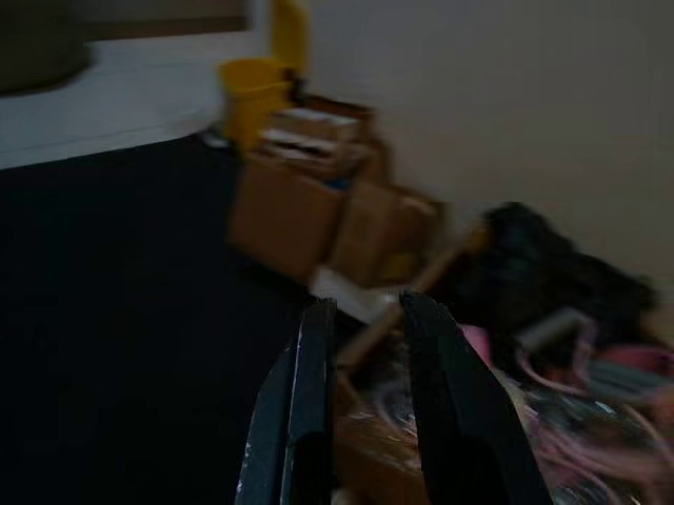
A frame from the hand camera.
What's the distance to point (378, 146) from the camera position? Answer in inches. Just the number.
41.5
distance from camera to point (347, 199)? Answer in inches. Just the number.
37.6
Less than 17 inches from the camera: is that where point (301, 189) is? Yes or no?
No.
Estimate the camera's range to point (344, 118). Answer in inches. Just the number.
40.2
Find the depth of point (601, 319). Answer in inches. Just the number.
26.8
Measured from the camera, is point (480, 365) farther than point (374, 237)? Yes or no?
No.
